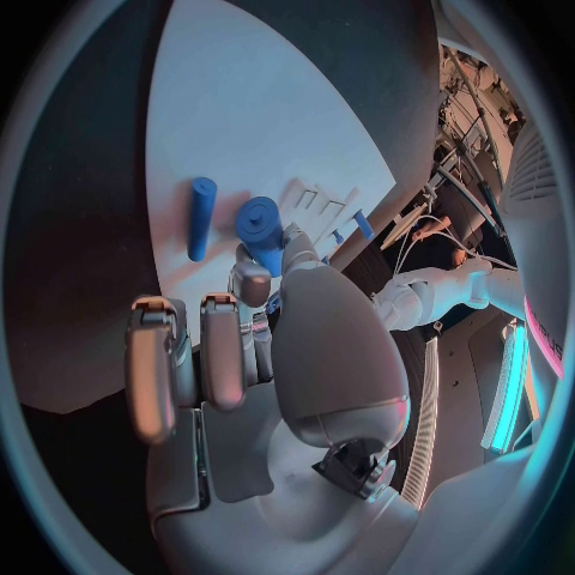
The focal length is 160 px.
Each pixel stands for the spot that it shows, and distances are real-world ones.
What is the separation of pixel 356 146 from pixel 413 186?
1.482ft

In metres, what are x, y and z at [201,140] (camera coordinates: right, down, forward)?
(-0.041, -0.060, 0.064)

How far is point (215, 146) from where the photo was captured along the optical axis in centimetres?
7.1

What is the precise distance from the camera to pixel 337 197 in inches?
7.28

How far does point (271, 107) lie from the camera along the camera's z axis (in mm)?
70

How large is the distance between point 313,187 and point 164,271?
0.140 meters

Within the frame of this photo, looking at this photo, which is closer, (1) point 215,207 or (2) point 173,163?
(2) point 173,163

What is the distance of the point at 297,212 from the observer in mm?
148

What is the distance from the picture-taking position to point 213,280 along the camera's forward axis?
0.171m

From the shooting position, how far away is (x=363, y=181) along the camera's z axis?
0.625ft

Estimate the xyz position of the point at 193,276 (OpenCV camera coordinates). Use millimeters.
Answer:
(-86, -8, 142)

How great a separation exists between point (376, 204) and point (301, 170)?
26.4cm

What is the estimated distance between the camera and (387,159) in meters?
0.182

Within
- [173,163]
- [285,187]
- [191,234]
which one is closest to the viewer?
[173,163]

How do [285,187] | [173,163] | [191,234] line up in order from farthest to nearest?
1. [285,187]
2. [191,234]
3. [173,163]

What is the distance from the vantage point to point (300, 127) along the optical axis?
3.53 inches

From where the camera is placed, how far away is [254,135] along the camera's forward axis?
79 mm

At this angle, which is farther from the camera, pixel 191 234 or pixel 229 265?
pixel 229 265

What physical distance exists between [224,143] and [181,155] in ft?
0.079

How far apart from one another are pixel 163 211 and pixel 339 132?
0.140 m

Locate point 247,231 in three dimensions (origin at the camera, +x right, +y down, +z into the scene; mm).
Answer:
(-25, -31, 111)

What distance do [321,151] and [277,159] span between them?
43 mm

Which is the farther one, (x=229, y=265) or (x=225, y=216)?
(x=229, y=265)
